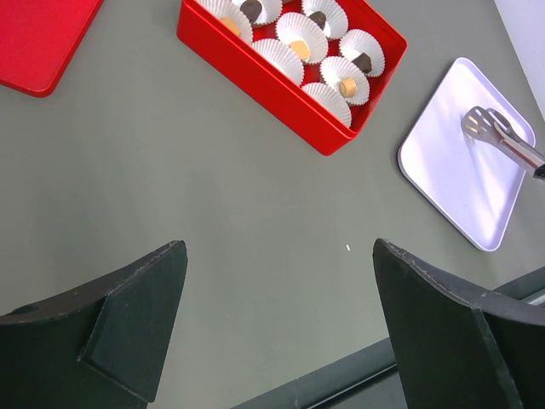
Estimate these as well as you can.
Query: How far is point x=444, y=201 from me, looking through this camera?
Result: Approx. 49.9 cm.
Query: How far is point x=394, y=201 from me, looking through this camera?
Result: Approx. 46.2 cm.
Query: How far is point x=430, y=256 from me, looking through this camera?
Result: Approx. 46.3 cm.
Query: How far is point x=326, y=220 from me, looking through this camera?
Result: Approx. 41.1 cm.
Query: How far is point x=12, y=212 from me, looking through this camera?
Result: Approx. 28.8 cm.
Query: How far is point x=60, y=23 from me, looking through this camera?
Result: Approx. 34.0 cm.
